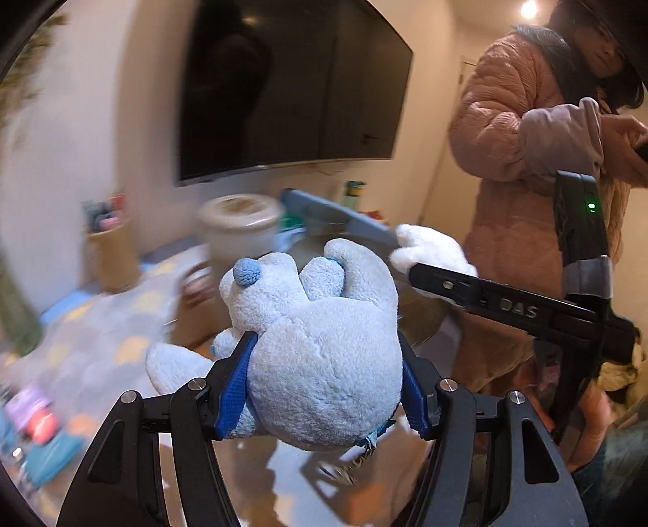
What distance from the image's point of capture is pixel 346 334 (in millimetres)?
84

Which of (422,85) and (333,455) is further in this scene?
(422,85)

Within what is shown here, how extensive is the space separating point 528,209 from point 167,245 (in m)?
0.68

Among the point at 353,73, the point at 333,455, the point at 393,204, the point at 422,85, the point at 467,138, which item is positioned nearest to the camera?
the point at 333,455

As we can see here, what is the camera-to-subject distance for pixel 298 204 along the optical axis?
635mm

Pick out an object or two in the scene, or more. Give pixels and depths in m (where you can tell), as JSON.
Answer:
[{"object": "white plush toy", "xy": [429, 247]}, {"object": "pale blue plush toy", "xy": [320, 345], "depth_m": 0.082}, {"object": "table", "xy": [101, 337]}]

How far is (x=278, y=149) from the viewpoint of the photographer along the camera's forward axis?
0.47 m

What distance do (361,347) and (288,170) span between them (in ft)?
2.23

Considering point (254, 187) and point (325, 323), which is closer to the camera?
point (325, 323)

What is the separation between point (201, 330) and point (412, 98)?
4.743 feet

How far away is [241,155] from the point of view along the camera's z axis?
1.333 feet

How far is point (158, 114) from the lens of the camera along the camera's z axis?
30.2cm

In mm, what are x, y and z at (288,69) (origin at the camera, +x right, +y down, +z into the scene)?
(-65, -397, 369)

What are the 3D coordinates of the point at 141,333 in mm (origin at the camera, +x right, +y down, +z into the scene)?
(-250, 88, 274)

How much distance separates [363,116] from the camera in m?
0.66

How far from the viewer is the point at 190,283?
0.839 feet

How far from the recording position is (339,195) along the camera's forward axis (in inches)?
38.92

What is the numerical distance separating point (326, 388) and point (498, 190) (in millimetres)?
467
